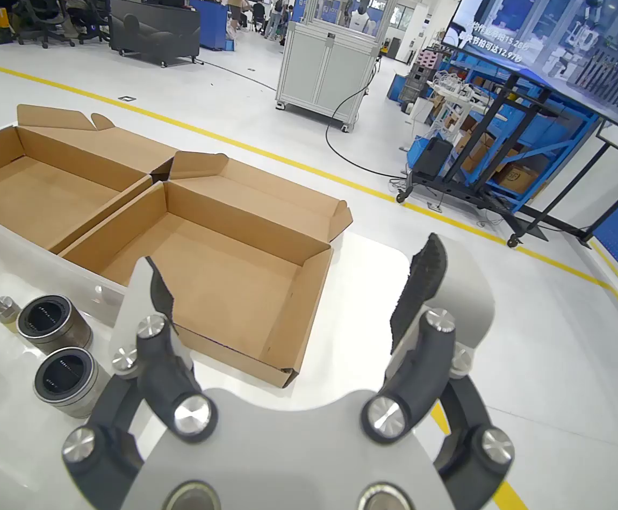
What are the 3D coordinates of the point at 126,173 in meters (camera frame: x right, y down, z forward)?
(-0.340, -0.151, 0.453)

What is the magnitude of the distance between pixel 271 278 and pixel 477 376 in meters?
1.164

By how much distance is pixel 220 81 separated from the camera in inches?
123.72

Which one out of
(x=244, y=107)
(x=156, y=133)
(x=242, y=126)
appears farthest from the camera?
(x=244, y=107)

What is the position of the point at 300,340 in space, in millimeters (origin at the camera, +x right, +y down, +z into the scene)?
(-12, 105, 320)

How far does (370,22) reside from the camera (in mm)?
2440

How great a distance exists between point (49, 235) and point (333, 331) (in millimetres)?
482

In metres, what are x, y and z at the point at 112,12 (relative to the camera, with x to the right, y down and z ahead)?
(-2.341, -2.884, 2.605)

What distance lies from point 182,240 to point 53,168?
1.085 ft

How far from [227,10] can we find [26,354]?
577.0 cm

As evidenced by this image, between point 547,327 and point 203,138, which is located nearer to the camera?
point 547,327

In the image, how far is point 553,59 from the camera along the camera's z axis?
4.355 ft

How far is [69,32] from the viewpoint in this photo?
110.99 inches

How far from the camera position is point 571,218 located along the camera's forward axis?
7.953ft

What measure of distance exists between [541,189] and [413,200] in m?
1.261

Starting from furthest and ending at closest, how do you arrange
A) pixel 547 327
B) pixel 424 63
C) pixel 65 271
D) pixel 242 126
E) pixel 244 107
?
pixel 424 63 > pixel 244 107 > pixel 242 126 > pixel 547 327 > pixel 65 271

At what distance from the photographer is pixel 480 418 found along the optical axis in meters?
0.074

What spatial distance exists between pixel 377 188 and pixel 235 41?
5292 millimetres

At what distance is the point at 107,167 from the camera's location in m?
0.453

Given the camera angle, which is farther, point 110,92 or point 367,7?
point 367,7

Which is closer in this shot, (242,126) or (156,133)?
(156,133)

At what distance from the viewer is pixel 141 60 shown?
9.705 feet

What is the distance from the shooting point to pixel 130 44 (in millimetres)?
2834
